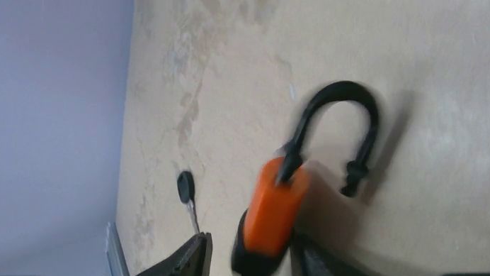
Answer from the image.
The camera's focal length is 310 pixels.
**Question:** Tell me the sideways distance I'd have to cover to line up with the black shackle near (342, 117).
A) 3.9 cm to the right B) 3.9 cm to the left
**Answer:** A

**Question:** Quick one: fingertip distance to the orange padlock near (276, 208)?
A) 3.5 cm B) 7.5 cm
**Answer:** A

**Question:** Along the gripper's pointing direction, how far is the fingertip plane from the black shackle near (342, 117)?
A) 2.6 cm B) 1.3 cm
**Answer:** A

